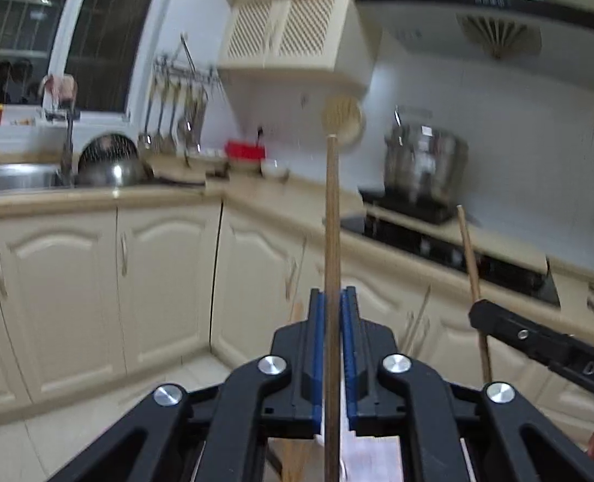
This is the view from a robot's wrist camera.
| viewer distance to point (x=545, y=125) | 97 centimetres |
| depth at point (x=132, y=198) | 95 centimetres |
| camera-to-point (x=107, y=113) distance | 132 centimetres |
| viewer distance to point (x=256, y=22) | 137 centimetres |
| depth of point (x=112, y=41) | 118 centimetres |
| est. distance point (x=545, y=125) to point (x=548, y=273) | 57 centimetres |
